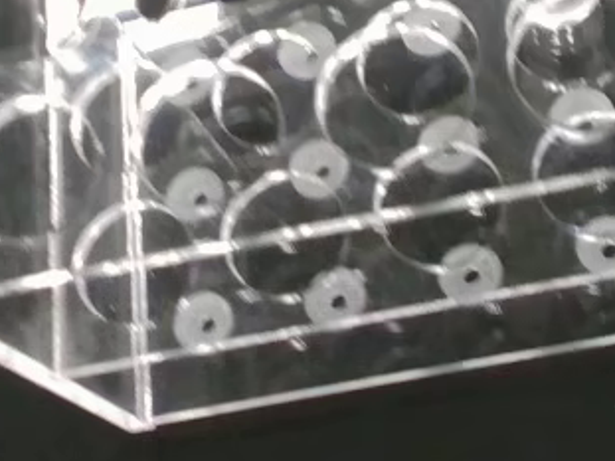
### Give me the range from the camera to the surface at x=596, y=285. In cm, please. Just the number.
20.0

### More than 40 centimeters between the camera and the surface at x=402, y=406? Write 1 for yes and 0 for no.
0

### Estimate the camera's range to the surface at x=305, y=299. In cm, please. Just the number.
21.1

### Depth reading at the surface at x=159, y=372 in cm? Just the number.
21.5

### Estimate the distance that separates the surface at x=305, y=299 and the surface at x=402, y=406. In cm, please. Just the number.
2.5

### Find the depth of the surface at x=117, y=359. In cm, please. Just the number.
20.1

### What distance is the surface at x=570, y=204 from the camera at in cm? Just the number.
20.5

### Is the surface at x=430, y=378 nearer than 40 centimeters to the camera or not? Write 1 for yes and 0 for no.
1

